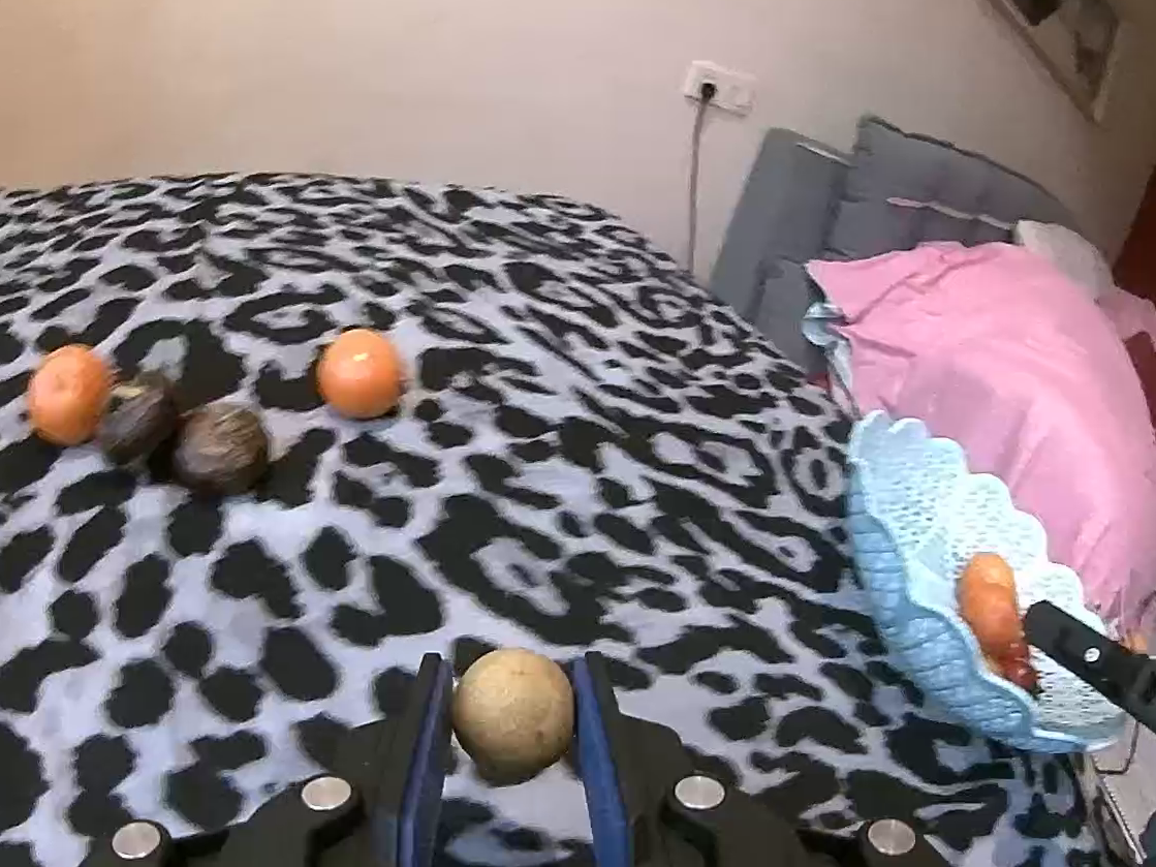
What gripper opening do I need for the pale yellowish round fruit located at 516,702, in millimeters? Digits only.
24

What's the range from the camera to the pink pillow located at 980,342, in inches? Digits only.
37.8

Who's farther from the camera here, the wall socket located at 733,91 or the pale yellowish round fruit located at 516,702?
wall socket

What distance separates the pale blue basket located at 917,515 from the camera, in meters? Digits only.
0.327

